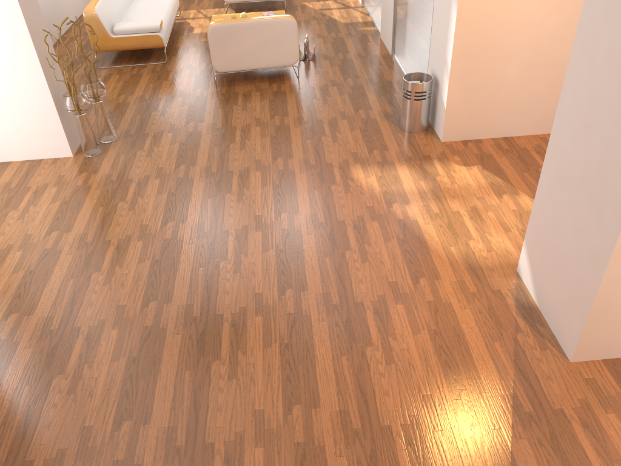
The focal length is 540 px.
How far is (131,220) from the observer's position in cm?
383

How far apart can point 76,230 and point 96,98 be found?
138cm

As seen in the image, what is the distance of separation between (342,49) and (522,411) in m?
5.08

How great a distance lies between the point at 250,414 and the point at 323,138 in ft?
9.11

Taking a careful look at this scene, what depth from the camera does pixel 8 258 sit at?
3550mm

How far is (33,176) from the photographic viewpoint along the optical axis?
4.40 m

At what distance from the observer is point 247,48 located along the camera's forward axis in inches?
216

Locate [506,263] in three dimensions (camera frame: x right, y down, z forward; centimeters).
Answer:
(120, 18, 330)

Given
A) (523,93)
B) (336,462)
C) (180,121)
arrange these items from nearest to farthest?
(336,462)
(523,93)
(180,121)

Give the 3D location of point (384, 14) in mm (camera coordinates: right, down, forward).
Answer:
(886, -2628, 6465)

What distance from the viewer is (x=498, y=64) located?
418 centimetres

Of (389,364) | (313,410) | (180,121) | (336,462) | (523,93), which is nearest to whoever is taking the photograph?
(336,462)

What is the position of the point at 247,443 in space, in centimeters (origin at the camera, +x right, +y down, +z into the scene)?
(-28, 94, 241)

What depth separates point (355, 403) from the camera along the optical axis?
2.55 meters

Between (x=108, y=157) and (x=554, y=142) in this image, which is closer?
(x=554, y=142)

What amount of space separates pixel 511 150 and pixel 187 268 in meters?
2.76

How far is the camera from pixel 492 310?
2.99 metres

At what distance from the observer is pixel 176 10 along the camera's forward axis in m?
7.51

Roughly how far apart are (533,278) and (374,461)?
1.40 metres

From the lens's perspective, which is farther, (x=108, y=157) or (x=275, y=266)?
(x=108, y=157)

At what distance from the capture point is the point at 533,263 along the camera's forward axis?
3.01 meters

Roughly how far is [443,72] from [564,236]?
2158 mm

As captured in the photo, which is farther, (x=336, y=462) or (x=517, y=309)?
(x=517, y=309)
